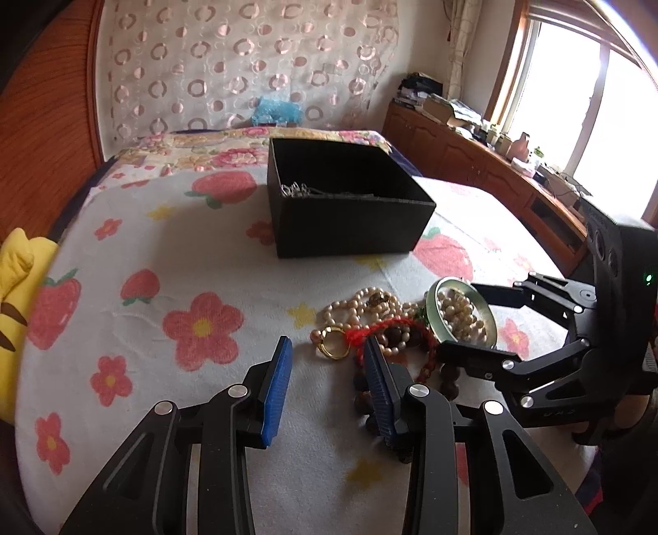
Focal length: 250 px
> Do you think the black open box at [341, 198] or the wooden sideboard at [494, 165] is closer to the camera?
black open box
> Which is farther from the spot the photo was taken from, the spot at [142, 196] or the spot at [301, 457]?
spot at [142, 196]
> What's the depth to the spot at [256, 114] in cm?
160.3
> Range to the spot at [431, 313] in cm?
15.8
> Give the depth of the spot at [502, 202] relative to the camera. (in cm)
112.6
